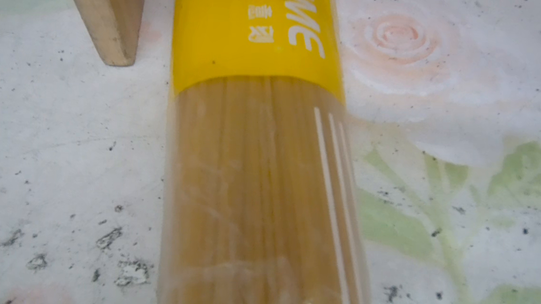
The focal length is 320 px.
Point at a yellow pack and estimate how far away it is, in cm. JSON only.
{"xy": [253, 25], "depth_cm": 12.0}
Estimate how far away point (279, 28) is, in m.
0.120
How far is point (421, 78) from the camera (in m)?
0.163
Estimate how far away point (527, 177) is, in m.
0.140
